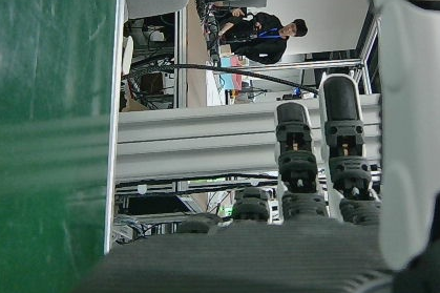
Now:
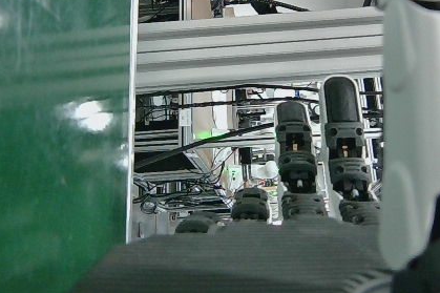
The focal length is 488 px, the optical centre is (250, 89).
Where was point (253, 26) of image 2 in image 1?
[238, 115]
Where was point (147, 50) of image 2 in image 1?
[129, 141]
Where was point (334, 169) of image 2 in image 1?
on the gripper
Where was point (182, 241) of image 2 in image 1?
on the gripper
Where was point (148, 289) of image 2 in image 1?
on the gripper
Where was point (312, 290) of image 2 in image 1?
on the gripper
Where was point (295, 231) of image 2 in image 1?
on the gripper
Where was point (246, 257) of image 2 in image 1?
on the gripper
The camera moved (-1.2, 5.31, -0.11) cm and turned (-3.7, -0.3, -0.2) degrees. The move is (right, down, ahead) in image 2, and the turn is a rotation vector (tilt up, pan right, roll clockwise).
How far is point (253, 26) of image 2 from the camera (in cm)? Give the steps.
Match in image 1: (238, 115)
Lens distortion: small
Without the rotation = (238, 115) rotated by (3.7, 0.3, 0.2) degrees = (241, 83)
Disparity in y = 83 − 26 = 57 px
Pixels from centre = 83 − 89 = -6 px
Depth = (focal length × move down − pixels from centre × move ahead) ÷ disparity = (488 × 5.31 − (-6) × (-0.11)) ÷ 57 = (2591.28 − 0.66) ÷ 57 = 2590.62 ÷ 57 = 45.4 cm
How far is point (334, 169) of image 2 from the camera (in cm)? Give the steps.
Match in image 1: it moves with the camera, so can't triangulate
Depth by eye ≈ 31.5 cm
